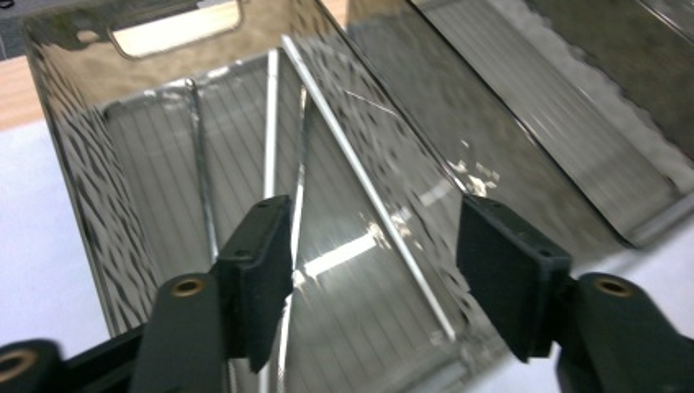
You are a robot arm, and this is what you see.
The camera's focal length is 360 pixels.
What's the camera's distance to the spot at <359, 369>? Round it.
approximately 19 cm
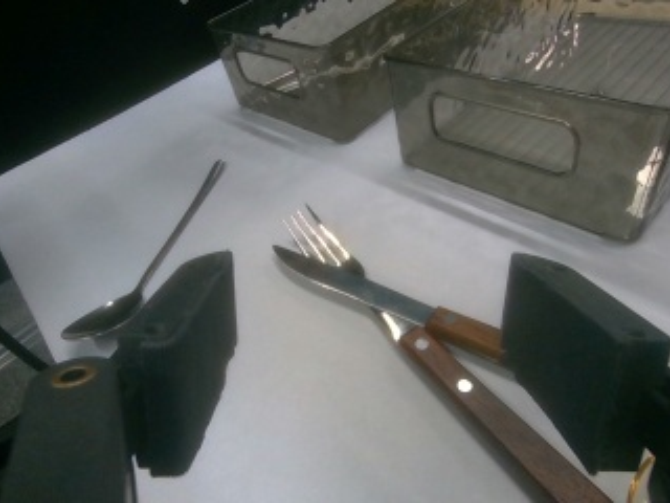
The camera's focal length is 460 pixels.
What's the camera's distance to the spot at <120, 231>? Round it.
approximately 33 cm
